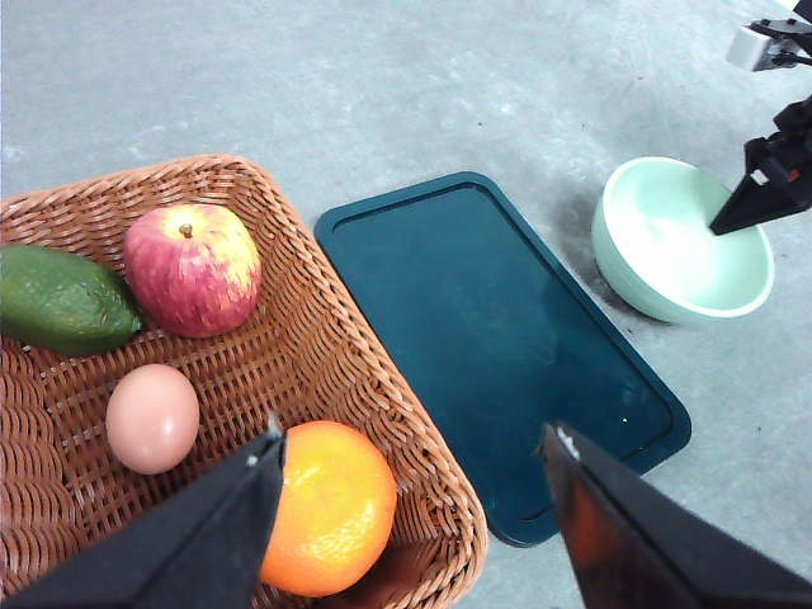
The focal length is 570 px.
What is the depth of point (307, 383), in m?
0.35
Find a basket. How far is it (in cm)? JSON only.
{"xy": [382, 419], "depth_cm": 30.6}
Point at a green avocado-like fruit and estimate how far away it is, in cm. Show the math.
Position in the image: (61, 298)
Opposite edges: (54, 350), (80, 255)
Span in pixels = sqrt((80 - 54)^2 + (350 - 255)^2) = 98 px
Real span: about 5.3 cm
Depth = focal length * real span / span in pixels = 570 * 5.3 / 98 = 30.8 cm
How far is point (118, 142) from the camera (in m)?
0.45
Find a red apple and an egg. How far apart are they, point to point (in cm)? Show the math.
Red apple: at (194, 270), depth: about 30.5 cm
Egg: at (152, 416), depth: about 28.5 cm
Difference in the image plane: about 7.4 cm
Depth difference = 30.5 - 28.5 = 2.0 cm
Straight-line distance = sqrt(difference in the image plane^2 + depth difference^2) = sqrt(7.4^2 + 2.0^2) = 7.7 cm
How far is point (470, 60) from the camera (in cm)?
60.9
